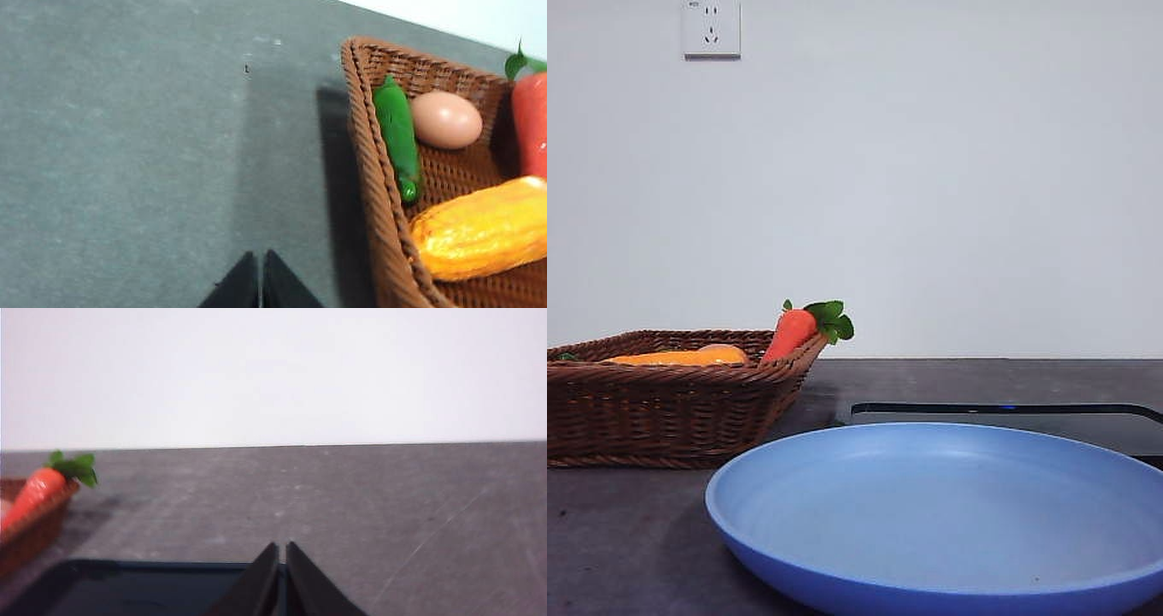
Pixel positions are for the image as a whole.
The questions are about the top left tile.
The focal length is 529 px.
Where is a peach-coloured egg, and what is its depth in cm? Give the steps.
Pixel: (446, 121)
Endpoints: (446, 91), (446, 149)
Apparent size = 149 - 91 = 58 px
Actual size: about 4.5 cm
Distance = focal length * actual size / apparent size = 529 * 4.5 / 58 = 41.0 cm
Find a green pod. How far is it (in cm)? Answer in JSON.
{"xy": [396, 135], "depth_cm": 37.0}
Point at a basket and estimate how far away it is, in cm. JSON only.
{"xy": [384, 207], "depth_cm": 25.3}
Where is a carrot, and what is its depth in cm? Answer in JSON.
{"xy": [540, 125], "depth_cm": 39.8}
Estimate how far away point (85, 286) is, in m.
0.248
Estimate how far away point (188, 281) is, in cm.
26.7
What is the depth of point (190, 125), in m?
0.381
